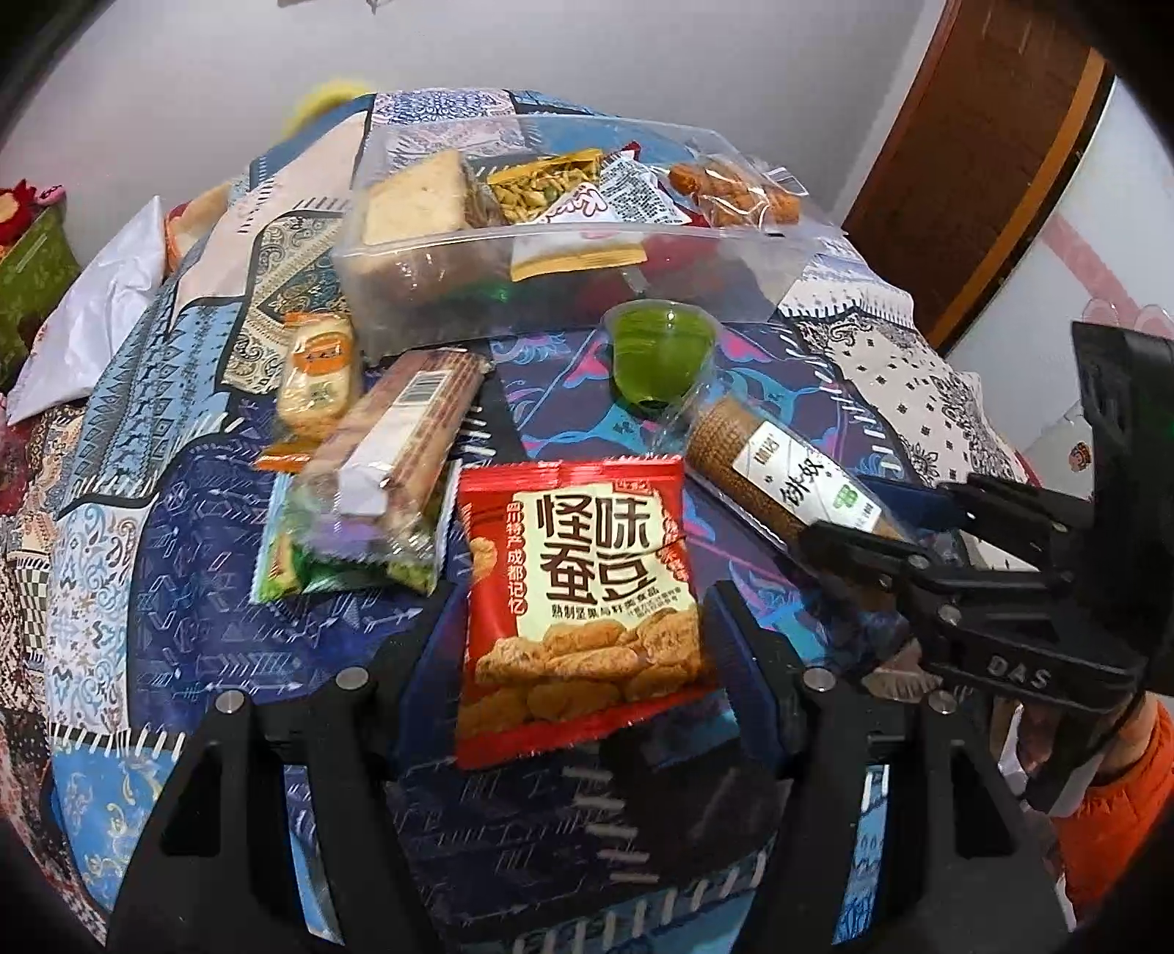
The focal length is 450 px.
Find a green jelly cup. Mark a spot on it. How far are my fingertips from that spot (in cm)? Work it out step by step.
Where the fingertips would meet: at (587, 591), depth: about 13.1 cm
Green jelly cup: at (660, 354), depth: about 19.1 cm
Forward = object depth - fingertip depth = 19.1 - 13.1 = 6.0 cm
Right of the fingertips: about 3.2 cm
Down from the fingertips: about -8.7 cm
Total distance = sqrt(forward^2 + right^2 + down^2) = sqrt(6.0^2 + 3.2^2 + (-8.7)^2) = 11.0 cm
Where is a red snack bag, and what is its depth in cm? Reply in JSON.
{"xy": [580, 587], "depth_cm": 12.3}
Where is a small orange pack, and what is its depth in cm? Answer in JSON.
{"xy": [315, 368], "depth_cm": 17.2}
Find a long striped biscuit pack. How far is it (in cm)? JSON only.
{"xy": [395, 454], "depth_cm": 12.8}
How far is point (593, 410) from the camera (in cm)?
20.5
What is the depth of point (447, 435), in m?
0.15
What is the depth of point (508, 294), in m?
0.20
